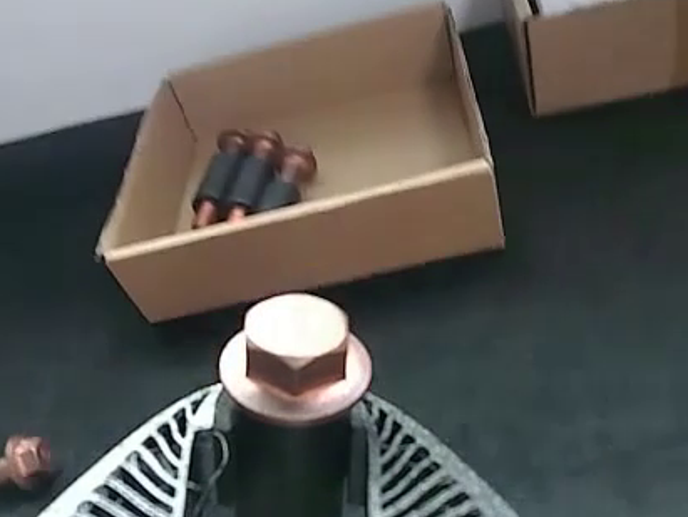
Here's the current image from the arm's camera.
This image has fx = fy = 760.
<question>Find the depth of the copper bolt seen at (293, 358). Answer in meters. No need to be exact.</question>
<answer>0.11</answer>
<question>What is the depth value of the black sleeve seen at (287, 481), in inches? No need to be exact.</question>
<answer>5</answer>
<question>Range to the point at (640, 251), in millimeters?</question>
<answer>292</answer>
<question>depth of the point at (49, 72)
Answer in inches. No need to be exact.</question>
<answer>19</answer>
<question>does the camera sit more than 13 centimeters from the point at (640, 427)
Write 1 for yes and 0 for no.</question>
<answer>1</answer>
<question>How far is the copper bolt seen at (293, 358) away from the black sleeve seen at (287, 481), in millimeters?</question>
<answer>22</answer>
